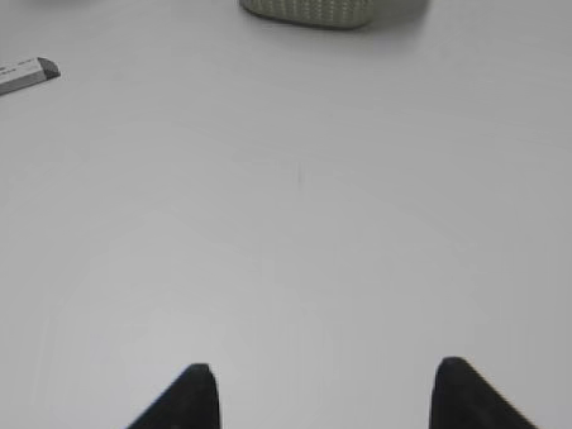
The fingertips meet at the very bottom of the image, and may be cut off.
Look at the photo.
| the eraser located at (x=1, y=81) position wrt fingertips | Left: 22.4cm / up: 1.8cm / forward: 36.7cm |
